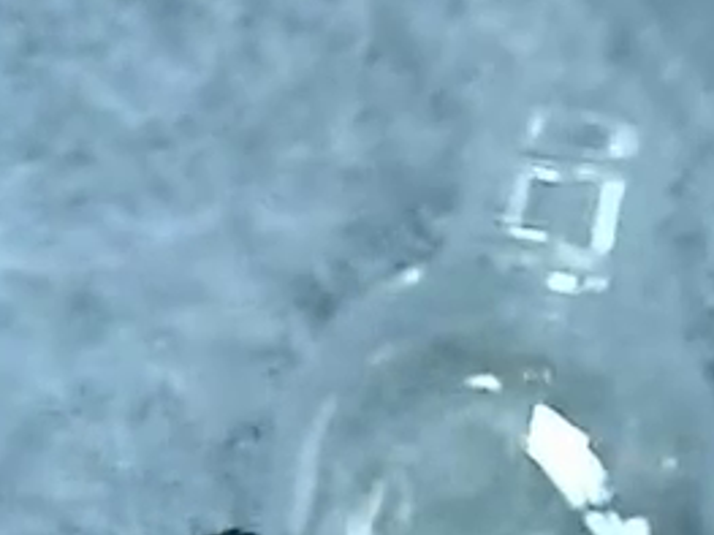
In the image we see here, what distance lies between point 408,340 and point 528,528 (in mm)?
22

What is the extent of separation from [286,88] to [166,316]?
0.084 feet

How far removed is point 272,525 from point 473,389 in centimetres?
2.4

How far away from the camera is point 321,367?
12.2 centimetres

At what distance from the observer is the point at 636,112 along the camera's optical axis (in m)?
0.119

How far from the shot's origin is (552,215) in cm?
12.0

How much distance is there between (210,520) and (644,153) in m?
0.057

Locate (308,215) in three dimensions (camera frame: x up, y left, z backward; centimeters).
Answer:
(0.5, 0.5, -12.1)

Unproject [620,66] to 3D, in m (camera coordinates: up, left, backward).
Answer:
(0.019, -0.025, -0.118)

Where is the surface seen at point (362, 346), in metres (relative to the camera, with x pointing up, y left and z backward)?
(-0.008, -0.001, -0.121)

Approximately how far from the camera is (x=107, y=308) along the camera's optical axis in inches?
4.82

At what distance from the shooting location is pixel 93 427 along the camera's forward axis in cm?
12.5

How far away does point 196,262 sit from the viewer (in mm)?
122

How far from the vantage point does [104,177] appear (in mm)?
120

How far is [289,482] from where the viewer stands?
4.69 inches

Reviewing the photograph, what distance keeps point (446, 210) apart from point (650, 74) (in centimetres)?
2.3

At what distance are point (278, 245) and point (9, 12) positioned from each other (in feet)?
0.109

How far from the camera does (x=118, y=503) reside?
0.414 ft
